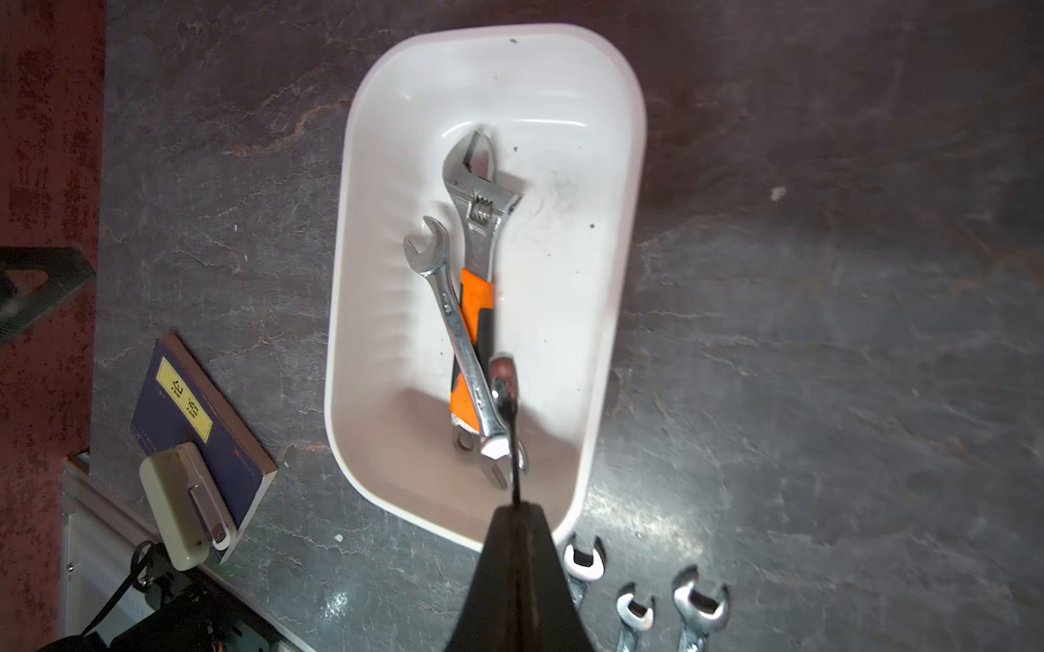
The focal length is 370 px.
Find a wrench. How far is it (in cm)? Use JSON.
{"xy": [429, 261], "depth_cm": 24.8}
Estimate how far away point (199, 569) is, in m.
0.400
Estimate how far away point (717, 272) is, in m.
0.204
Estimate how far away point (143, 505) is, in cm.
43.1
